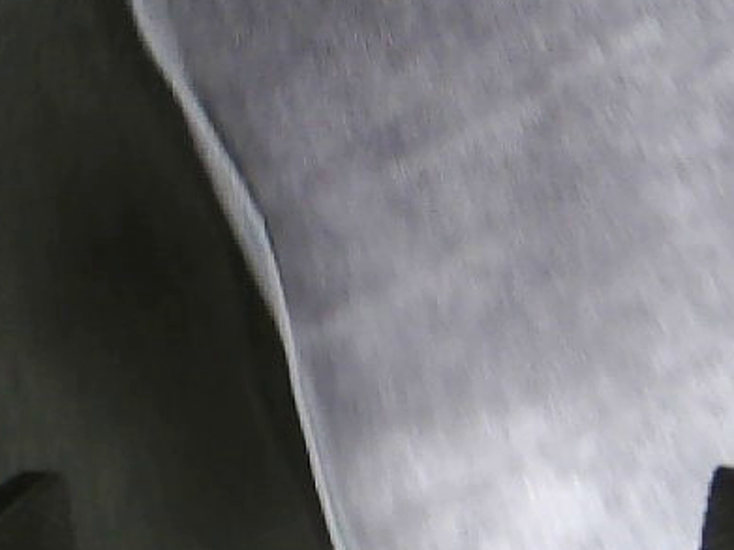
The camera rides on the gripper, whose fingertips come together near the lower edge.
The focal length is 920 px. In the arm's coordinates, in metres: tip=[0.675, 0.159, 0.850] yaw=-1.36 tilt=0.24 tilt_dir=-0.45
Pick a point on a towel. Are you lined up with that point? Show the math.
Towel: at (599, 259)
Going straight down, the gripper lands at: (311, 341)
Offset right in the picture: about 0.075 m
Offset up in the picture: about 0.021 m
Picture right, in the arm's axes = (cos(yaw), sin(yaw)) = (cos(-1.36), sin(-1.36)) = (0.209, -0.978)
Picture up, in the arm's axes = (-sin(yaw), cos(yaw)) = (0.978, 0.209)
Move = offset right * picture right + offset up * picture up = 0.075 * (0.209, -0.978) + 0.021 * (0.978, 0.209) = (0.036, -0.069) m
Target = tip + move = (0.675, 0.159) + (0.036, -0.069) = (0.711, 0.090) m
Length of the move = sqrt(0.036^2 + (-0.069)^2) = 0.078 m
Lined up (within 0.02 m)? 0.078 >= 0.02, so no
